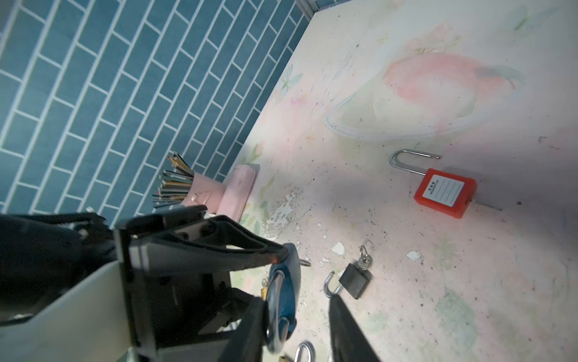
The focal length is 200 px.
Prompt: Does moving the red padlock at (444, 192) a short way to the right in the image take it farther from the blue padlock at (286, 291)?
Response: yes

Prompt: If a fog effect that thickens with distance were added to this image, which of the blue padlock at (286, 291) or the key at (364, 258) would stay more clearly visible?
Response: the blue padlock

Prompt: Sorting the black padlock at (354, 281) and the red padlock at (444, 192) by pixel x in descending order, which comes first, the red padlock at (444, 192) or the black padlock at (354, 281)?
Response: the red padlock

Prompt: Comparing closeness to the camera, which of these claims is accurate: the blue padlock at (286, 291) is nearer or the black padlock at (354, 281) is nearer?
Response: the blue padlock is nearer

